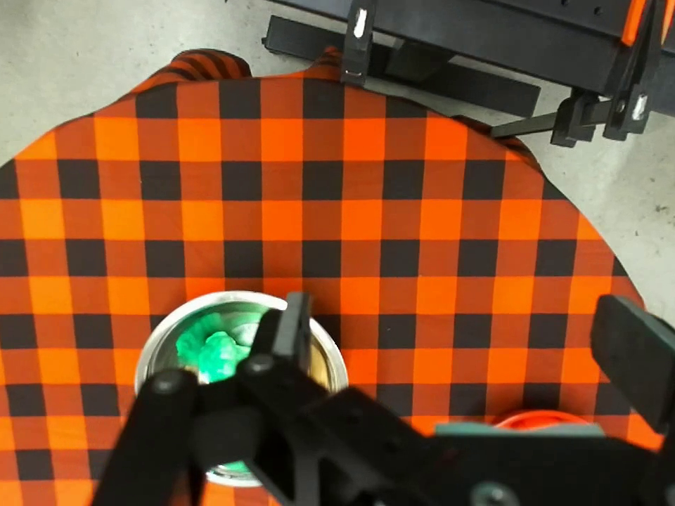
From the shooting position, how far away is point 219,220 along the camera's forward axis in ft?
1.74

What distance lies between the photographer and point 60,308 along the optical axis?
1.828 ft

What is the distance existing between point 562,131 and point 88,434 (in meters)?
0.59

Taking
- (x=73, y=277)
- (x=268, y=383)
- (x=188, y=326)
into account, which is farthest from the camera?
(x=73, y=277)

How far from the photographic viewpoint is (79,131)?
51.5 cm

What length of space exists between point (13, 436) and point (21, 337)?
0.402 ft

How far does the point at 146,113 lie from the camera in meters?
0.51

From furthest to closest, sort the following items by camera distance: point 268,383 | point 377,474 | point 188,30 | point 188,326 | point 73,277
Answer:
point 188,30 > point 73,277 > point 188,326 > point 268,383 > point 377,474

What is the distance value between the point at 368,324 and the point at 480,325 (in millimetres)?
120

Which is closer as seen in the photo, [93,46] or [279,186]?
[279,186]

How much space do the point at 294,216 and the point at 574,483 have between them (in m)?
0.46

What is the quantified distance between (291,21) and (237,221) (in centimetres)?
72.4

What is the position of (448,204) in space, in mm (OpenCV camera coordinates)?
(113, -49, 524)

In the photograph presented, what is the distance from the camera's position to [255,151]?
51.5 centimetres

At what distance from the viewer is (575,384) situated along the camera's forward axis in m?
0.56

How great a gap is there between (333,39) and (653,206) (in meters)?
0.88

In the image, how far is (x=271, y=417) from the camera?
0.10m

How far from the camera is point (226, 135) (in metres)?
0.51

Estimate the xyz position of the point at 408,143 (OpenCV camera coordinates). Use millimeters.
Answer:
(71, -109, 511)

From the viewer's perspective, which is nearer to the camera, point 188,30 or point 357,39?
point 357,39

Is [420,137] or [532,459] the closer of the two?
[532,459]

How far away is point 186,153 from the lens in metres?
0.52

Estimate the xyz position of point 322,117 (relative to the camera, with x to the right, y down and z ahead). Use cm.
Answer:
(-1.5, -13.4, 50.7)
